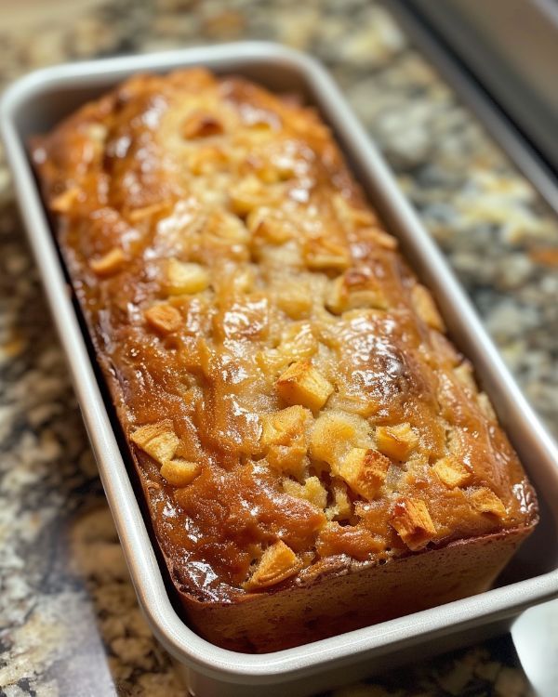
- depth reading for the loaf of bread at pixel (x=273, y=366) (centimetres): 35.6
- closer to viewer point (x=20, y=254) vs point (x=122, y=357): point (x=122, y=357)
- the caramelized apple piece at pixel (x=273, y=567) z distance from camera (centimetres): 32.4
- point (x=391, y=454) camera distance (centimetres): 34.4
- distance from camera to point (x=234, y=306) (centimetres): 37.1
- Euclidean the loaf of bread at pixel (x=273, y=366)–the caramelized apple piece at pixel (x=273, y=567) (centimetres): 6.3
